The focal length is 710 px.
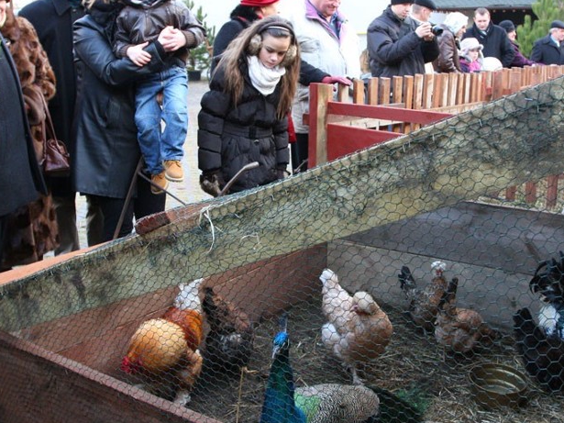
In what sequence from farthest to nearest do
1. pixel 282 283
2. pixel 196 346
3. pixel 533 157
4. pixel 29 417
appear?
pixel 282 283 → pixel 196 346 → pixel 29 417 → pixel 533 157

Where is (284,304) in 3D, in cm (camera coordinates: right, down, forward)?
(1, 41, 319)

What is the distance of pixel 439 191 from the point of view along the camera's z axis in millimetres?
1127

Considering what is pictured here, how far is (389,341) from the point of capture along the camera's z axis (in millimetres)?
2899

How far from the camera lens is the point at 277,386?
7.00 ft

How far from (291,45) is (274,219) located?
2.43 meters

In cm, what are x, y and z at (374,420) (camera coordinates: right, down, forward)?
(29, 66, 226)

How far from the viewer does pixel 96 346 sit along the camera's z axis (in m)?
2.32

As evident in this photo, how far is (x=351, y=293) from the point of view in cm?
331

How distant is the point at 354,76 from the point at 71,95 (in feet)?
7.62

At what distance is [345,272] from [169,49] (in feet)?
4.35

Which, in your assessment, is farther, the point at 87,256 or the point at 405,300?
the point at 405,300

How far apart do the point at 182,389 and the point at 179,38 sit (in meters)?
1.68

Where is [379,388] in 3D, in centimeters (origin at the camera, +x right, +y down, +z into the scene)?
(34, 61, 247)

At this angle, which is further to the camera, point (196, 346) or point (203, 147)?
point (203, 147)

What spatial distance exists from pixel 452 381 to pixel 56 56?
8.66 feet

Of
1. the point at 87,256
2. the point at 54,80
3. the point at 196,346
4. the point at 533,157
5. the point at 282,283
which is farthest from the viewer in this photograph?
the point at 54,80

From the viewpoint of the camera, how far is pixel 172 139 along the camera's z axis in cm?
335

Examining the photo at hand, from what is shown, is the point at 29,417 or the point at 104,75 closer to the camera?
the point at 29,417

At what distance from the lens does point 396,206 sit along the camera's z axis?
45.9 inches

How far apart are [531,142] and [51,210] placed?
2937 mm

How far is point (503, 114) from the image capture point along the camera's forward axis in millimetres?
1068

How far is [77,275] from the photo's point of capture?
61.6 inches
